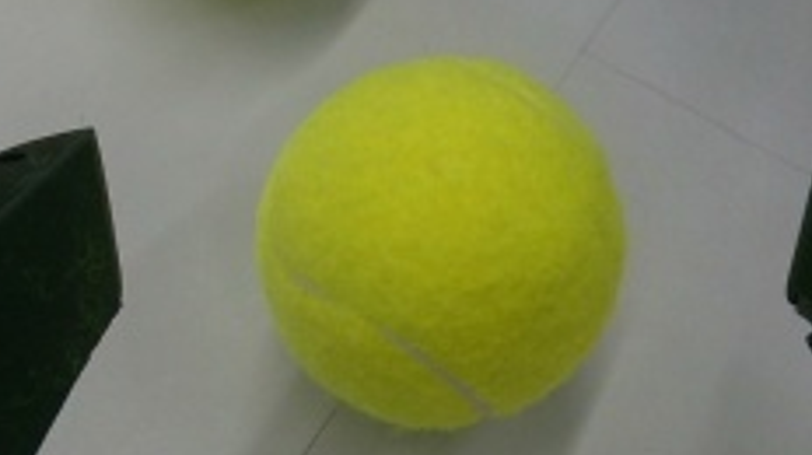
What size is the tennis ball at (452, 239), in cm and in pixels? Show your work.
Physical size ≈ 6.0 cm
Edge pixels: (263, 287), (617, 199)
Size in the image = √((617 − 263)² + (287 − 199)²) = 365 px
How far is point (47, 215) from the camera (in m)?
0.080
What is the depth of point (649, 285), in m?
0.179
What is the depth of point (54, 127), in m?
0.184
